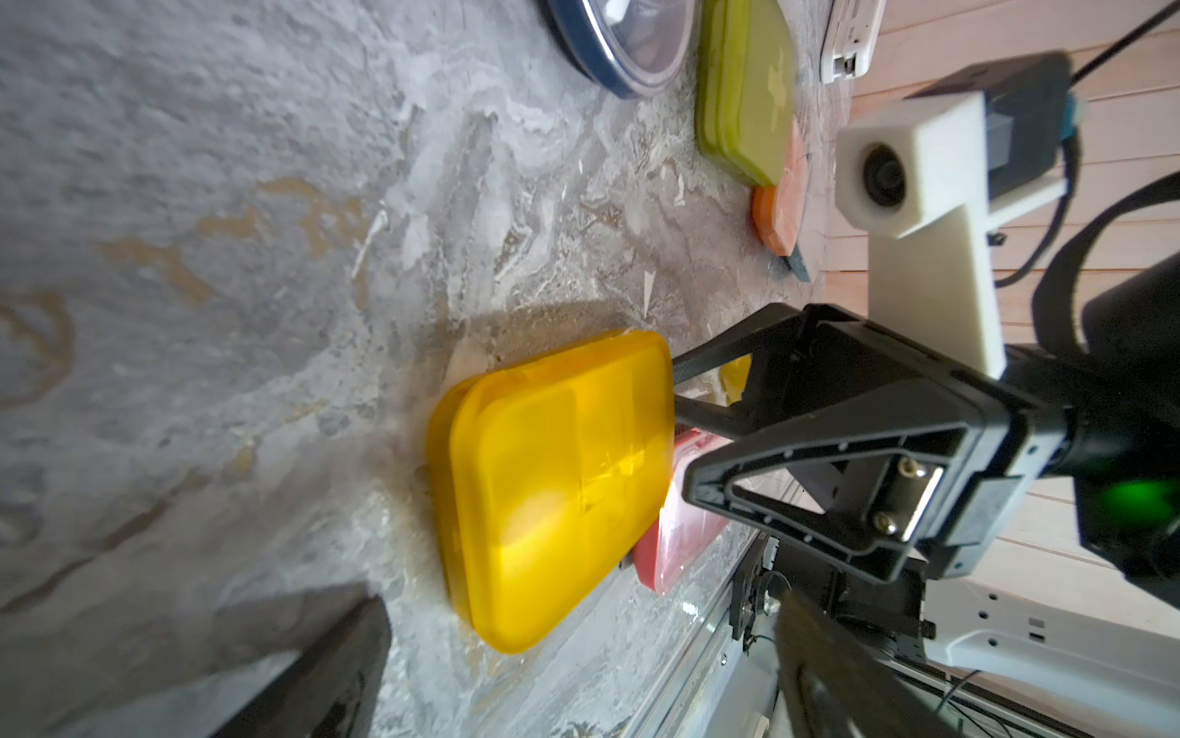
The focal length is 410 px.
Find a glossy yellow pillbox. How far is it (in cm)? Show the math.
Position in the image: (550, 434)
Endpoints: (541, 356), (576, 604)
Size in the image = sqrt((576 - 541)^2 + (604 - 356)^2) = 250 px
Physical size ≈ 7.0 cm
Depth = focal length * physical size / size in the image = 410 * 7.0 / 250 = 11.5 cm
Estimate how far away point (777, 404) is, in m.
0.190
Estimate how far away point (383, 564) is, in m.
0.096
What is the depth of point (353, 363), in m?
0.085
